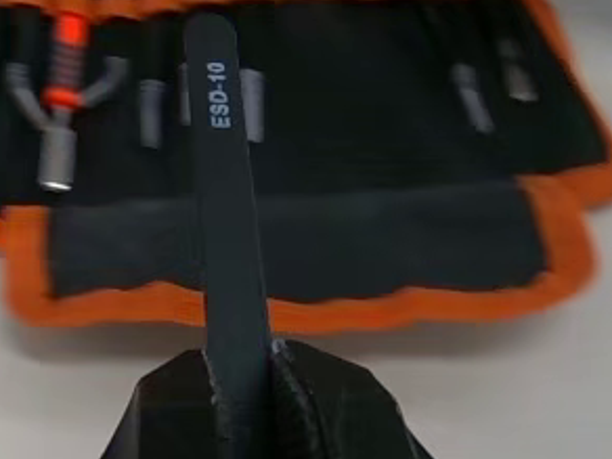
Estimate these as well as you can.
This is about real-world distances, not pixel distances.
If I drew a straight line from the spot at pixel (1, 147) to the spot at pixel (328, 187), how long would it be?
About 3.8 inches.
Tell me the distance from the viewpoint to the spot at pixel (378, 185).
The camera is 9.3 inches from the spot at pixel (378, 185).
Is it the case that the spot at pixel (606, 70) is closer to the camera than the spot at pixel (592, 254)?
No.
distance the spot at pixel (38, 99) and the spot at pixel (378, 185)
It comes to 4.2 inches.
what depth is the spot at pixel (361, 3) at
Maybe 11.4 inches.
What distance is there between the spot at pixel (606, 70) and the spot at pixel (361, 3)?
Just about 3.1 inches.
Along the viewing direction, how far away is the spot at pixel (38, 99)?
That's 9.9 inches.
